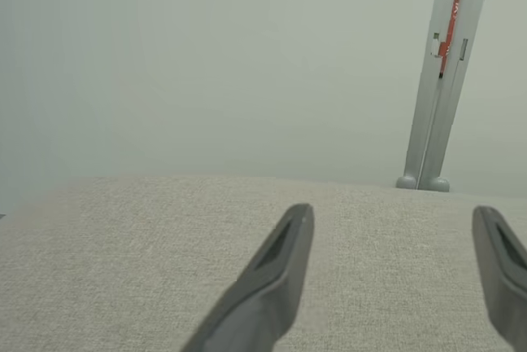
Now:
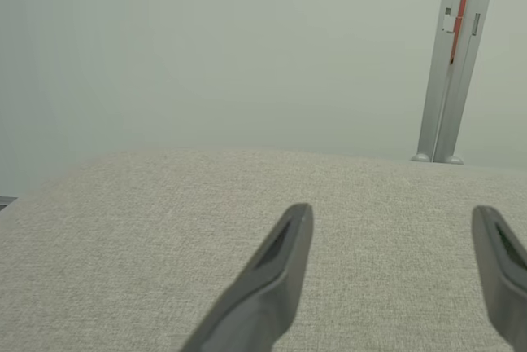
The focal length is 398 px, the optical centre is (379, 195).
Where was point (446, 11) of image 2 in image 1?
[434, 35]
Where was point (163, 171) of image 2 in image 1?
[144, 201]
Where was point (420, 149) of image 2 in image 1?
[407, 170]
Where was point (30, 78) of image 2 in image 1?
[6, 92]
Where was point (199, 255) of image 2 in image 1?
[181, 298]
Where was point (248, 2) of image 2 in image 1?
[235, 22]
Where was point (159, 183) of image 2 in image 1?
[140, 215]
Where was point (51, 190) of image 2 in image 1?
[25, 221]
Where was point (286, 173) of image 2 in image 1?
[272, 204]
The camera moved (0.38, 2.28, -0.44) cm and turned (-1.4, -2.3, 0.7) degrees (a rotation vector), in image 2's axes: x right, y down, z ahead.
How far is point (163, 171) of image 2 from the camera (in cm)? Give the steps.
Match in image 1: (144, 201)
Lens distortion: small
Without the rotation = (144, 201) rotated by (1.4, 2.3, -0.7) degrees = (165, 194)
Shift in y = 194 - 171 = 23 px
Pixels from centre = 194 - 195 = -1 px
Depth = (focal length * move down - pixels from centre * move ahead) / shift = (398 * 2.28 - (-1) * (-0.44)) / 23 = (907.44 - 0.44) / 23 = 907 / 23 = 39.4 cm
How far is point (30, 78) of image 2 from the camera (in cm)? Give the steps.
Match in image 1: (6, 92)
Lens distortion: too large to triangulate
Depth: about 69.0 cm
